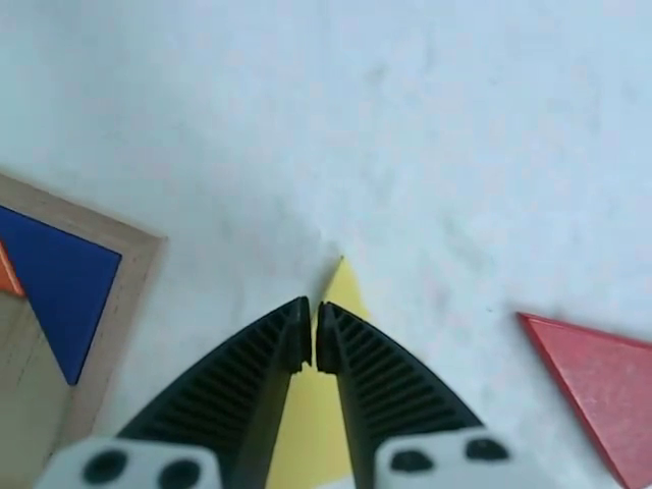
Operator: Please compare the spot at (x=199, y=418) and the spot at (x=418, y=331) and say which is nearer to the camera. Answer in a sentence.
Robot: It looks like the spot at (x=199, y=418) is nearer.
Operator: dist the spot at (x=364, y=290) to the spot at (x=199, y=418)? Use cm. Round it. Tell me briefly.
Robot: Close to 8 centimeters.
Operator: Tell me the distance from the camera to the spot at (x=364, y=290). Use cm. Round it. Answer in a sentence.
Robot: That's 15 centimeters.
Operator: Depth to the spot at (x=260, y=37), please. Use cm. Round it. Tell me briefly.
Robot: Estimated at 15 centimeters.
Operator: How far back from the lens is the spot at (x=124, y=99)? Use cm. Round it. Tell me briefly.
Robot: 15 centimeters from the camera.
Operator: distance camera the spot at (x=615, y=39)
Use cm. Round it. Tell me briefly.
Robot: Depth: 14 centimeters.
